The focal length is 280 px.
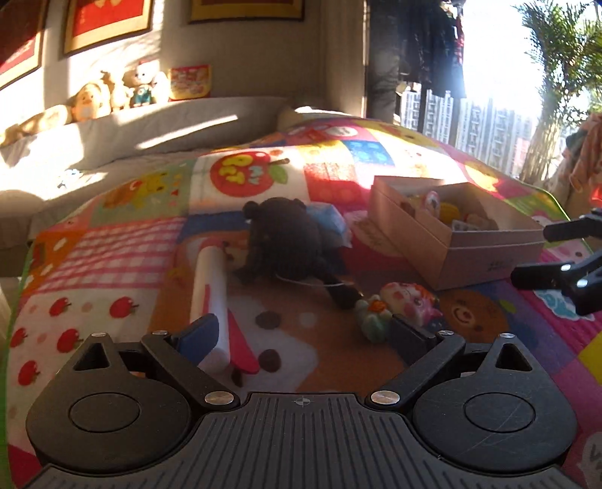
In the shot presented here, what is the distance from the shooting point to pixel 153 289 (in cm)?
24.8

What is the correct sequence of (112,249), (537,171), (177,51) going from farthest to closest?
(537,171)
(177,51)
(112,249)

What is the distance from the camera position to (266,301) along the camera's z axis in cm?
24.7

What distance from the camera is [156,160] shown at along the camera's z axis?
41.89 inches

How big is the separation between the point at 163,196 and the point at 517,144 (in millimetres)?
2724

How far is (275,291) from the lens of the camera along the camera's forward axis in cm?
25.9

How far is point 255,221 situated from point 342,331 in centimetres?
12.5

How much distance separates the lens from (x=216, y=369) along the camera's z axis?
0.175 m

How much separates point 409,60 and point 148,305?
204.1cm

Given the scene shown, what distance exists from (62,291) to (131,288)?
9.7 cm

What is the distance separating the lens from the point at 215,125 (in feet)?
4.138

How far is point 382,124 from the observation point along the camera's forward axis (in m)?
0.709

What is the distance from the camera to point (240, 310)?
234 millimetres

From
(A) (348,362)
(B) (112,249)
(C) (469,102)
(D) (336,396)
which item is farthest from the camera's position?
(C) (469,102)

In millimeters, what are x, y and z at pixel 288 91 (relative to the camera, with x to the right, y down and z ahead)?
(-77, -888, 1429)

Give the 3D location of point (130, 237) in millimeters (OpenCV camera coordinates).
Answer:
(-241, -15, 345)

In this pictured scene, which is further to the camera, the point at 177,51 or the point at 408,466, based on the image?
the point at 177,51

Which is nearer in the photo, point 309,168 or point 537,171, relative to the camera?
point 309,168

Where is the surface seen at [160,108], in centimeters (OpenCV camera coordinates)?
(-72.3, -71.8, 118.6)

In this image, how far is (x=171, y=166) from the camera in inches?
19.19

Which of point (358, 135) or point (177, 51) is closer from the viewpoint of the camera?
point (358, 135)

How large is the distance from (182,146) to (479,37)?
2854mm

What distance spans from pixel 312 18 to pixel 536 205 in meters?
1.540
